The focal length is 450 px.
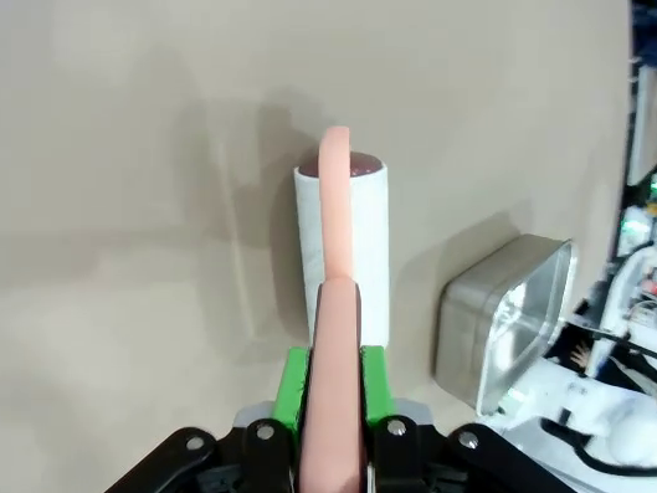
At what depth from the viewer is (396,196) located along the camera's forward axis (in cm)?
28.6

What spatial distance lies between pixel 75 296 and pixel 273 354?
4.70 inches

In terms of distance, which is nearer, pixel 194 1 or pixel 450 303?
pixel 194 1

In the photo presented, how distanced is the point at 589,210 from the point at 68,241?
27.16 inches

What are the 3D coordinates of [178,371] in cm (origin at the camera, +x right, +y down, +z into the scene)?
(-7.4, 6.2, 20.9)

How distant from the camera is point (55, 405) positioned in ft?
0.545

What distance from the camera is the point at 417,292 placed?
1.092 ft

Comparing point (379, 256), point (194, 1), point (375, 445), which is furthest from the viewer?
point (379, 256)

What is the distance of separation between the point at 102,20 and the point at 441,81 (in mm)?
220

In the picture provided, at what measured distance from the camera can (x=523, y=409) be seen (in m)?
0.837

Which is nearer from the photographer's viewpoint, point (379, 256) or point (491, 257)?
point (379, 256)

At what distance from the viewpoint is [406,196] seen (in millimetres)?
293

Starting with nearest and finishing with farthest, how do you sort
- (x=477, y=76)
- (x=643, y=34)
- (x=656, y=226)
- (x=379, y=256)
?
1. (x=379, y=256)
2. (x=477, y=76)
3. (x=643, y=34)
4. (x=656, y=226)

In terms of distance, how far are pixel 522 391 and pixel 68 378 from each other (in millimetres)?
857

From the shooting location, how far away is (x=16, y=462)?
0.509ft

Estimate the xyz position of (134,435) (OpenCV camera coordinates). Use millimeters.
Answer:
(-97, 94, 198)

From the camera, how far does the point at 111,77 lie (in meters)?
0.153

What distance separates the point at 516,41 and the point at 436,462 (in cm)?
36.8

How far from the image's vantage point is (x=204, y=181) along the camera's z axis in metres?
0.194

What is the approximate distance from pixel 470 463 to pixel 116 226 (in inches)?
6.09

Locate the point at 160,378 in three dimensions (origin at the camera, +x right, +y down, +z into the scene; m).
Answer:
(-0.081, 0.064, 0.202)

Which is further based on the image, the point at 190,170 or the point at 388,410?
the point at 190,170

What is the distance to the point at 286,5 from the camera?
196 mm
